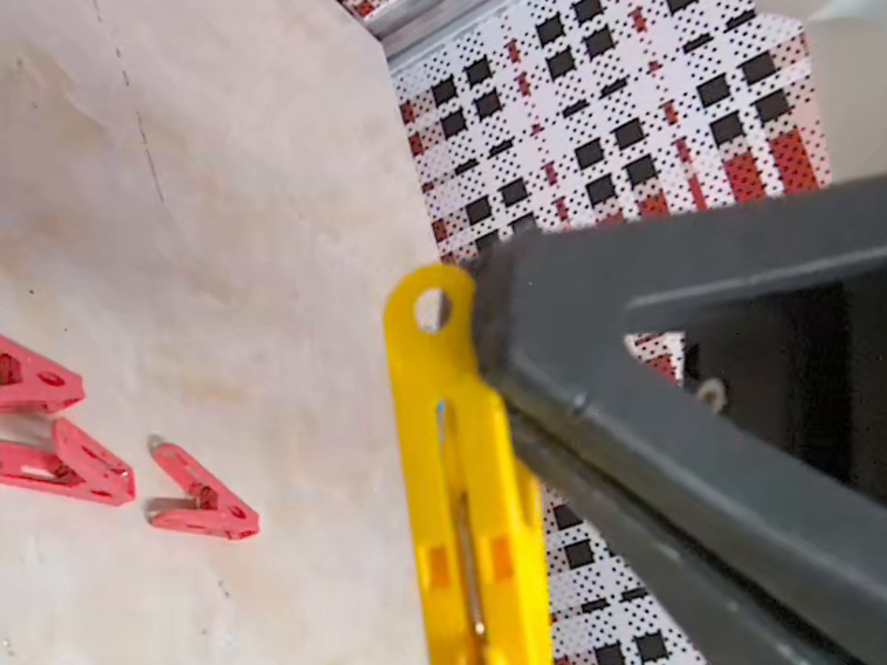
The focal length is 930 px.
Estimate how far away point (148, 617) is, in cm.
32.8
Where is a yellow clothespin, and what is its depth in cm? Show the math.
Position in the image: (483, 551)
Edge pixels: (413, 537), (540, 519)
Size in the image = sqrt((540 - 413)**2 + (537 - 519)**2) = 128 px
Real size ~ 1.3 cm
Depth = focal length * real size / size in the image = 930 * 1.3 / 128 = 9.4 cm
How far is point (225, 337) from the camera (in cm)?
42.5
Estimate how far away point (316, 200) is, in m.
0.56
